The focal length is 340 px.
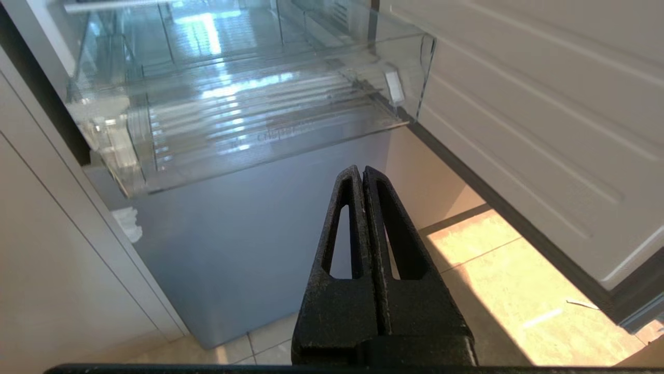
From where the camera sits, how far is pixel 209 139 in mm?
437

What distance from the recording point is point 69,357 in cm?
95.6

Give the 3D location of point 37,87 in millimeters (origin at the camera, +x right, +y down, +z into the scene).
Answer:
(-482, -166, 539)

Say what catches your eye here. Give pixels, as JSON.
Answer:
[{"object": "clear bin", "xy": [233, 119]}]

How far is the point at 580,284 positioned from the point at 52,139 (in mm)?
835

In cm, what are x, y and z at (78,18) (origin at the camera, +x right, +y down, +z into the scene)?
(-38.6, -25.9, 50.1)

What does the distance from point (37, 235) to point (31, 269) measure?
0.111 metres

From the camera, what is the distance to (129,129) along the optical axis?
1.252 feet

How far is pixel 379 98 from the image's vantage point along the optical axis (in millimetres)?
531

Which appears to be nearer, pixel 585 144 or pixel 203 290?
pixel 585 144

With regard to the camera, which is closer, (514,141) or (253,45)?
(514,141)

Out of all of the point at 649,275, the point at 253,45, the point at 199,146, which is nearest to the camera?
the point at 649,275

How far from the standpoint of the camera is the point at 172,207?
686 mm

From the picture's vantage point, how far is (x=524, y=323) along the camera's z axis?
3.775 feet

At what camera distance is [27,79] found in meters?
0.524

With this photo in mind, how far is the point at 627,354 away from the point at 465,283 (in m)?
0.534

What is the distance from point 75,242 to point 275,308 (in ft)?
1.983

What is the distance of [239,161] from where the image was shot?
0.485 metres
